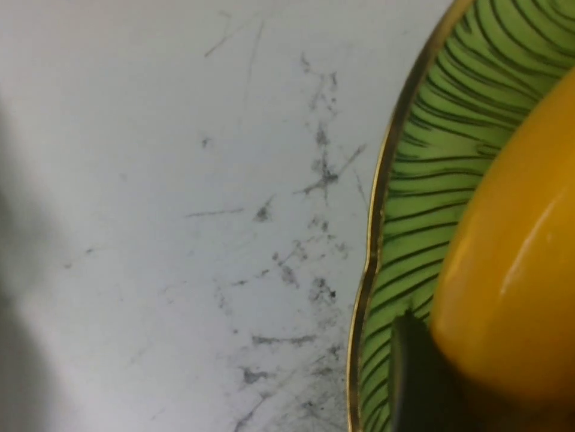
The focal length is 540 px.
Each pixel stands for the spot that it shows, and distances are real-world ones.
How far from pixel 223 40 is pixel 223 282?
78 millimetres

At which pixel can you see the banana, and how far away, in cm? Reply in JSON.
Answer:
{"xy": [546, 257], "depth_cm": 7.8}

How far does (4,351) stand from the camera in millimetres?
183

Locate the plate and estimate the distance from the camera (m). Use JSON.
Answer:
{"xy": [427, 180], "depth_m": 0.132}

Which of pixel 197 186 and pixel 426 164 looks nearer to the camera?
pixel 426 164

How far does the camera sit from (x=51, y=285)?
18.1 centimetres

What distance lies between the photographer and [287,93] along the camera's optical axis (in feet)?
0.567

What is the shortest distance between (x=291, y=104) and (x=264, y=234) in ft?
0.139

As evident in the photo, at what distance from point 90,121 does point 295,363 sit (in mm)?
104

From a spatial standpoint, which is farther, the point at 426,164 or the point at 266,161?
the point at 266,161

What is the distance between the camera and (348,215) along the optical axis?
0.172 metres

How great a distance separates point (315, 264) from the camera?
0.173 metres

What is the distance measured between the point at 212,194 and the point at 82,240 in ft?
0.153

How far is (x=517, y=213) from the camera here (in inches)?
3.15

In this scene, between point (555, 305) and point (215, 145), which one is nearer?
point (555, 305)

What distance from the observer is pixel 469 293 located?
0.281 ft

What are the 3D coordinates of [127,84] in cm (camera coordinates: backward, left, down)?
(-17.8, 5.3, -4.3)

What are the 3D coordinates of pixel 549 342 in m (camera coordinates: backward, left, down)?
(-0.082, -0.039, 0.019)

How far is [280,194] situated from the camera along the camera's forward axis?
17.4cm
